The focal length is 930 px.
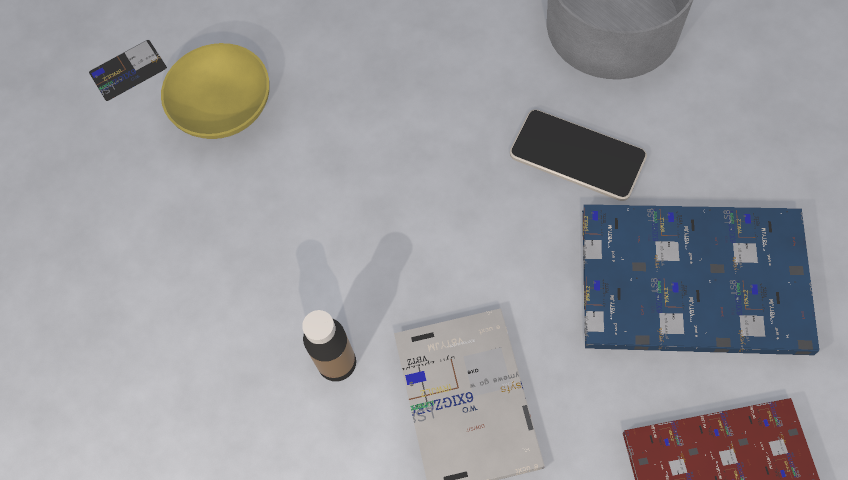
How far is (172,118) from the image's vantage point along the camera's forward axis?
1103 millimetres

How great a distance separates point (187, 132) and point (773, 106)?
68.9 centimetres

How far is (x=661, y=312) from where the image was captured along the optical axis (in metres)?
0.986

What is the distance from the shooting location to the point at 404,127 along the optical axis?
1.115 m

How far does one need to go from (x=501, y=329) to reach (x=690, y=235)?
234 millimetres

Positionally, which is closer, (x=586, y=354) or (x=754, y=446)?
(x=754, y=446)

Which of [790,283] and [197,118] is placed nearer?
[790,283]

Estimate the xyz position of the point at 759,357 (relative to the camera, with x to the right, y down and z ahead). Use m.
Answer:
(0.352, 0.123, 0.977)

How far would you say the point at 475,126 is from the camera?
1.110 m

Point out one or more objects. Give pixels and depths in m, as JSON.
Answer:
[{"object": "book", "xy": [697, 280], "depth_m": 0.998}, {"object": "phone", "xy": [578, 154], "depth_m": 1.077}]

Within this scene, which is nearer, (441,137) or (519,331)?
(519,331)

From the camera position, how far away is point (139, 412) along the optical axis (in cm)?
99.2

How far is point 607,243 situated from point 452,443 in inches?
10.90

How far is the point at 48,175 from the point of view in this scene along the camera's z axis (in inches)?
43.97

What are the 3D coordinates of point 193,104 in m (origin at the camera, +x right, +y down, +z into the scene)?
(-0.283, -0.166, 1.141)

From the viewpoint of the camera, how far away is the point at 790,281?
0.991m

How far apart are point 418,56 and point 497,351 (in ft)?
1.299

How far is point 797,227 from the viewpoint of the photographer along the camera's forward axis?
3.332 ft
